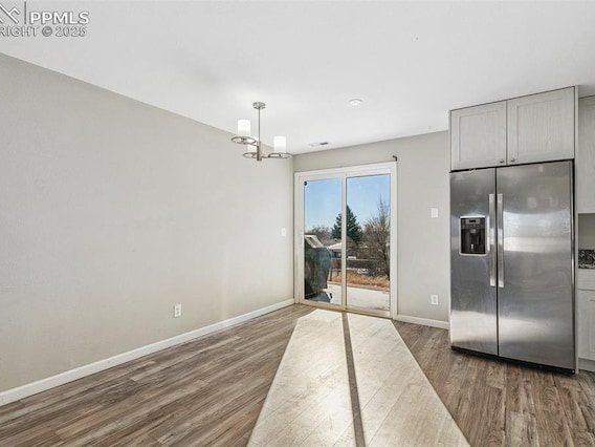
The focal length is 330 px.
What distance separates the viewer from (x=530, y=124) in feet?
10.3

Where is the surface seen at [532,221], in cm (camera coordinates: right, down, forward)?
(218, -1, 305)

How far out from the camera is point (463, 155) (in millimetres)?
3508

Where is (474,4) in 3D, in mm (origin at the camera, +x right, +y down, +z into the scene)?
(1018, -1261, 1893)

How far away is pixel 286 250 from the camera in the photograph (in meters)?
5.42

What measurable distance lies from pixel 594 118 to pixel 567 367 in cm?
235

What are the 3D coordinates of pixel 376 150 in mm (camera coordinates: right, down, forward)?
(1171, -1081, 4844)

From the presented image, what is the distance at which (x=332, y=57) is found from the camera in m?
2.43

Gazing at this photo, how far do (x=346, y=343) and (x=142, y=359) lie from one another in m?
2.14

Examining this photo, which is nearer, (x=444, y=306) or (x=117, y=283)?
(x=117, y=283)

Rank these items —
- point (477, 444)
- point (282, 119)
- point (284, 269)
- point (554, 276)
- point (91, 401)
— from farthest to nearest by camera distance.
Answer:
point (284, 269)
point (282, 119)
point (554, 276)
point (91, 401)
point (477, 444)

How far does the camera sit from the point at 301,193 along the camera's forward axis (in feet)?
18.3

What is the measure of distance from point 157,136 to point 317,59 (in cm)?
194

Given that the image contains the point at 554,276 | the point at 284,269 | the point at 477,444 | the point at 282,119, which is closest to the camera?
the point at 477,444

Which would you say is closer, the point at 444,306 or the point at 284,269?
the point at 444,306

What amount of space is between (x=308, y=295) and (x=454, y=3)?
177 inches

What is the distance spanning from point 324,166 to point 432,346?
3.05m

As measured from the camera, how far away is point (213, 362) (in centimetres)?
316

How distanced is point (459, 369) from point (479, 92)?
259 centimetres

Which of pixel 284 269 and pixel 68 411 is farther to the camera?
pixel 284 269

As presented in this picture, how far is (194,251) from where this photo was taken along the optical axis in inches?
151

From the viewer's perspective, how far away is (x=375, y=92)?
10.1 feet

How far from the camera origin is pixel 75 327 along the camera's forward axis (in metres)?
2.77
